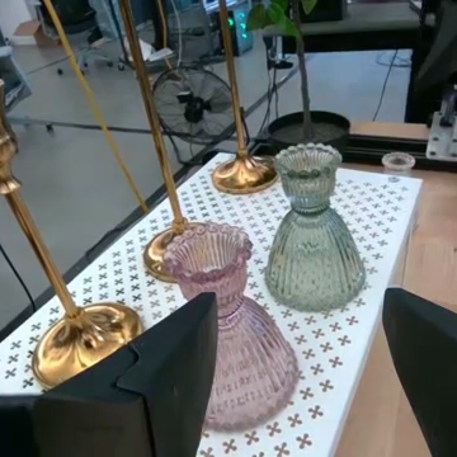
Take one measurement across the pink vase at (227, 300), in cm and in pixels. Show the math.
Actual span ≈ 10.1 cm
Endpoints: (208, 223), (259, 423)
Span in pixels = √((259 - 208)² + (423 - 223)²) = 206 px
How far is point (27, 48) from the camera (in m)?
5.372
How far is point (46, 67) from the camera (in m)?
5.015
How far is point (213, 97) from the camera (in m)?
2.472
